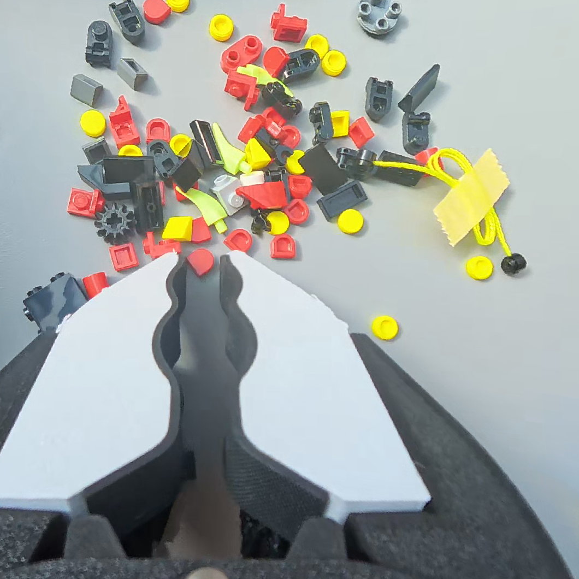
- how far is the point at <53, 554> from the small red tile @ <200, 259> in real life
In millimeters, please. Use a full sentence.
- From the small red tile @ <200, 259> to the point at <53, 554> it is 99 mm.
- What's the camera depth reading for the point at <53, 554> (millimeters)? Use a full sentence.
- From where the picture was taken, the point at <53, 554> is about 54 mm away.
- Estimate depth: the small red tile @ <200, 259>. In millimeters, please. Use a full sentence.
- From the viewpoint of this photo, the small red tile @ <200, 259> is 142 mm away.
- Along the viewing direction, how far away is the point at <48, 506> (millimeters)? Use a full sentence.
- The point at <48, 506> appears at a camera distance of 56 mm.
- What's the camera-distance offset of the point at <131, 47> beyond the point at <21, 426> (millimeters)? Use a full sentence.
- How much farther the point at <131, 47> is than the point at <21, 426> from the camera: 77 mm.
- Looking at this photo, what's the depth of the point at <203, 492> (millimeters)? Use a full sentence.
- The point at <203, 492> has a depth from the camera of 138 mm.
